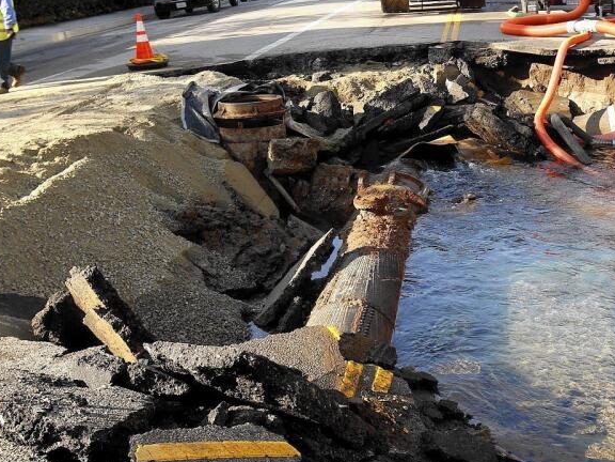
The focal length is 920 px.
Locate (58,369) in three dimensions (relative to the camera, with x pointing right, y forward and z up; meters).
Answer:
(-1.24, 4.85, -0.70)

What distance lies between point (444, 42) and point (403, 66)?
3.50 ft

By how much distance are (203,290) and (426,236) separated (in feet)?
11.0

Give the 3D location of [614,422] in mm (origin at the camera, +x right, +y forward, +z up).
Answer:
(2061, 5953, -1295)

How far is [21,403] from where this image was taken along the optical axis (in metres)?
4.25

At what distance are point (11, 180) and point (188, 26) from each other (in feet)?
56.0

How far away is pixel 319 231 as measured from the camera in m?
10.6

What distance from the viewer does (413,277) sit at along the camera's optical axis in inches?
362

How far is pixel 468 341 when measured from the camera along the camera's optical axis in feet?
24.7

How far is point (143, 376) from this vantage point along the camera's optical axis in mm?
4541

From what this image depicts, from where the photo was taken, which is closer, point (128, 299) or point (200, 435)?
point (200, 435)

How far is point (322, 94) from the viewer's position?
44.5 ft

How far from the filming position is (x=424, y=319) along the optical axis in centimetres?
809

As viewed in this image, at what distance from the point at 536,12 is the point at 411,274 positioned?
12.2 metres

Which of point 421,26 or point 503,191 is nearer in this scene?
point 503,191

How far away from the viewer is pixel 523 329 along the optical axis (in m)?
7.60

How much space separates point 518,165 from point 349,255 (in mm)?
5559

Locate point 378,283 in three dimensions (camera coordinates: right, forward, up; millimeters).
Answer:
(592, 7604, -439)

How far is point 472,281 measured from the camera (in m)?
8.85

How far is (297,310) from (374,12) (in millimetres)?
18242

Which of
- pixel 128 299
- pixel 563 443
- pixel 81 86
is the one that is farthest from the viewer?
pixel 81 86

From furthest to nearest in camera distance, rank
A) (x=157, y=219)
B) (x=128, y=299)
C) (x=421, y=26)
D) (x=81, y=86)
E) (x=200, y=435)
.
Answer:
(x=421, y=26), (x=81, y=86), (x=157, y=219), (x=128, y=299), (x=200, y=435)

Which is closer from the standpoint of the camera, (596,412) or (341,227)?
(596,412)
